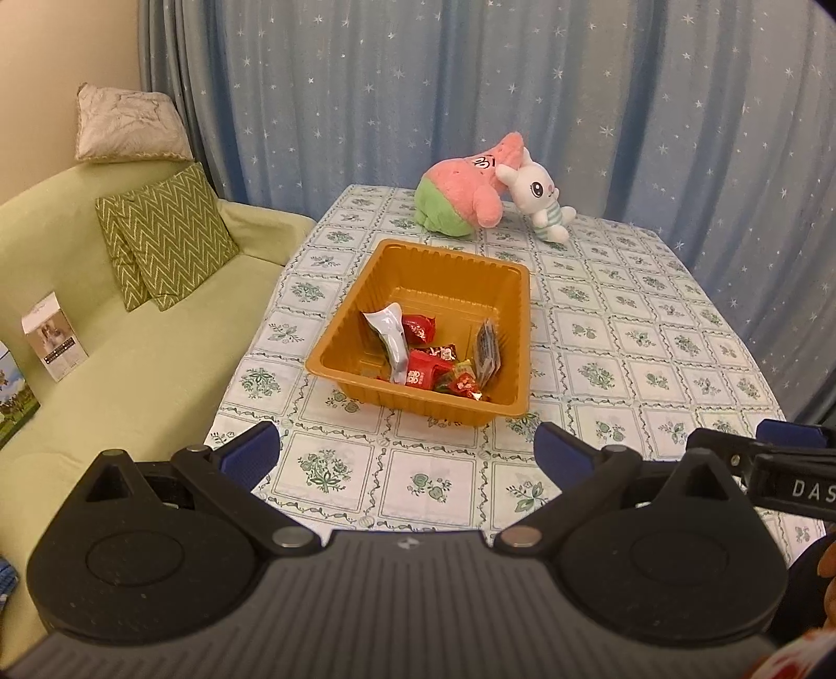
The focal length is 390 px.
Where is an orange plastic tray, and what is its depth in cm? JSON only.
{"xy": [444, 260], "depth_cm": 53.8}
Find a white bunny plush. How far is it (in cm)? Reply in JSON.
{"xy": [538, 195], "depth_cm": 65.1}
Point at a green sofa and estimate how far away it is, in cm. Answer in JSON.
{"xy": [131, 365], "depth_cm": 82.7}
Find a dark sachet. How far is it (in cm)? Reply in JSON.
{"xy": [486, 349], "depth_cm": 42.3}
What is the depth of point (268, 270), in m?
1.189
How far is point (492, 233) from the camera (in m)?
0.726
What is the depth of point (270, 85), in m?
1.025
